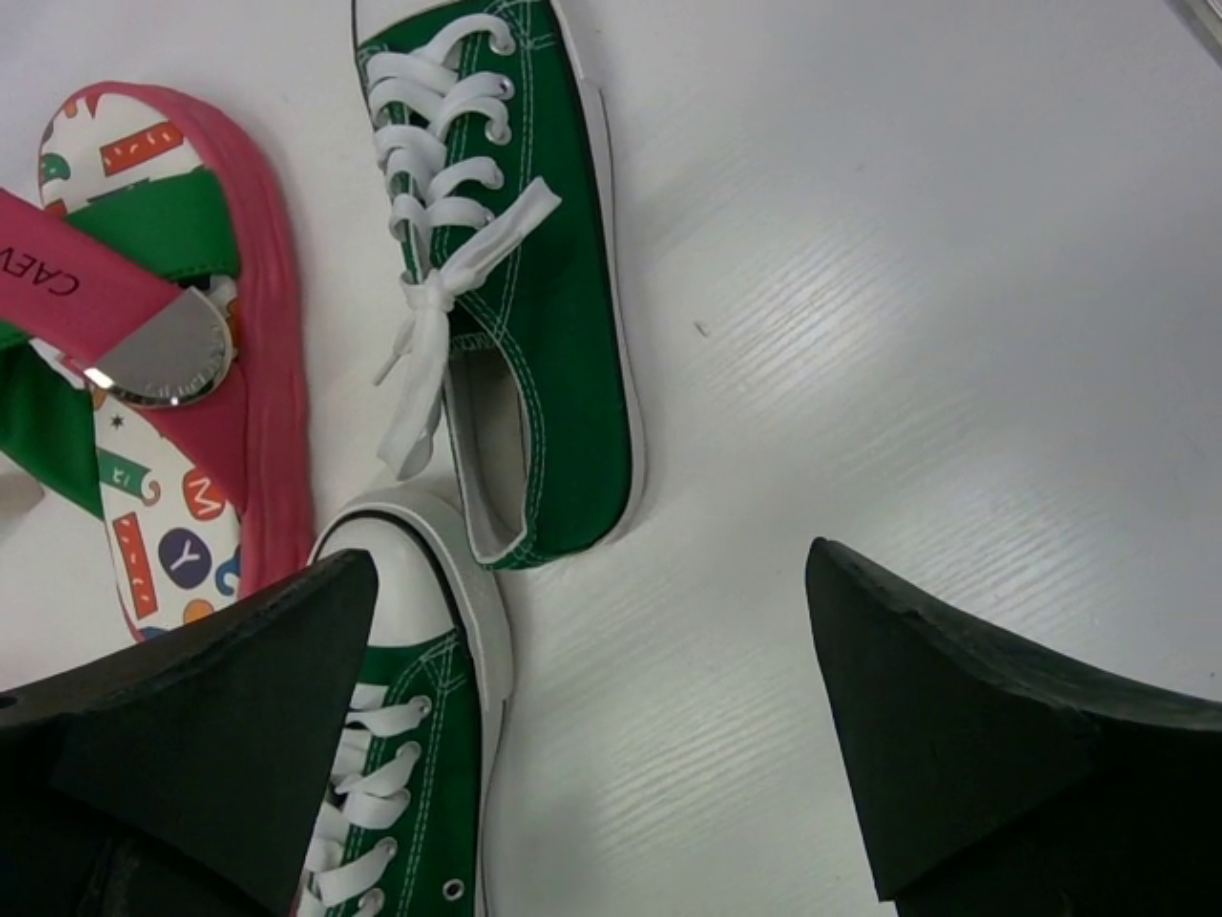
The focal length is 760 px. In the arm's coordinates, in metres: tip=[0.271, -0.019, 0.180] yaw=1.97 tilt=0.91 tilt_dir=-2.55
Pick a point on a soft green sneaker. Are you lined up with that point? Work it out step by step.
Soft green sneaker: pixel (485, 106)
Spot straight below the gripper: (696, 515)
Error right in the image ~ -0.061 m
Error up in the image ~ 0.142 m
Image right, in the arm's axes = (cos(yaw), sin(yaw)) = (cos(1.97), sin(1.97)) = (-0.389, 0.921)
Image up, in the arm's axes = (-sin(yaw), cos(yaw)) = (-0.921, -0.389)
Move = error right * image right + error up * image up = -0.061 * (-0.389, 0.921) + 0.142 * (-0.921, -0.389) = (-0.107, -0.111) m
Target = tip + move = (0.271, -0.019) + (-0.107, -0.111) = (0.164, -0.130) m
Length of the move = sqrt((-0.107)**2 + (-0.111)**2) = 0.154 m
Lined up (within 0.02 m)? 0.154 >= 0.02, so no
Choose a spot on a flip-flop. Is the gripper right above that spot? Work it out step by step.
Flip-flop: pixel (146, 167)
Spot straight below the gripper: (696, 515)
Error right in the image ~ -0.222 m
Error up in the image ~ 0.146 m
Image right, in the arm's axes = (cos(yaw), sin(yaw)) = (cos(1.97), sin(1.97)) = (-0.389, 0.921)
Image up, in the arm's axes = (-sin(yaw), cos(yaw)) = (-0.921, -0.389)
Move = error right * image right + error up * image up = -0.222 * (-0.389, 0.921) + 0.146 * (-0.921, -0.389) = (-0.048, -0.261) m
Target = tip + move = (0.271, -0.019) + (-0.048, -0.261) = (0.223, -0.280) m
Length of the move = sqrt((-0.048)**2 + (-0.261)**2) = 0.265 m
Lined up (within 0.02 m)? 0.265 >= 0.02, so no
